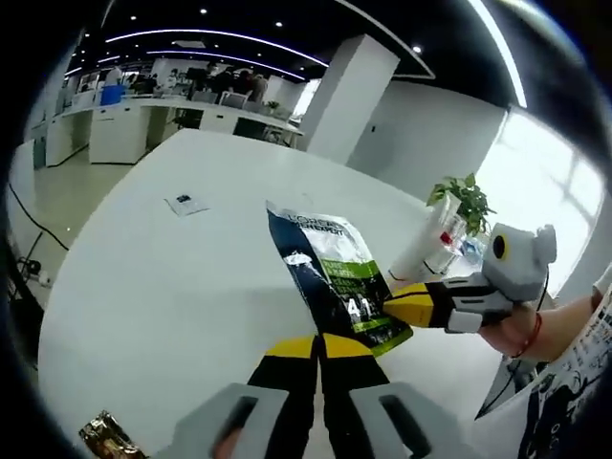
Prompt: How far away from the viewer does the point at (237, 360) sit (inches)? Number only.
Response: 5.8

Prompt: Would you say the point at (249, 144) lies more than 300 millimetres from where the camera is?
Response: yep

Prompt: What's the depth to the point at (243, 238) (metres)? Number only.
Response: 0.282

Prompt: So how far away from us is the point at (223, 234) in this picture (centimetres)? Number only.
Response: 27.0

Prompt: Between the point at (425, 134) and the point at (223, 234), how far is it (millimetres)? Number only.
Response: 3101

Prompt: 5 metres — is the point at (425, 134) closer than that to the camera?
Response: yep

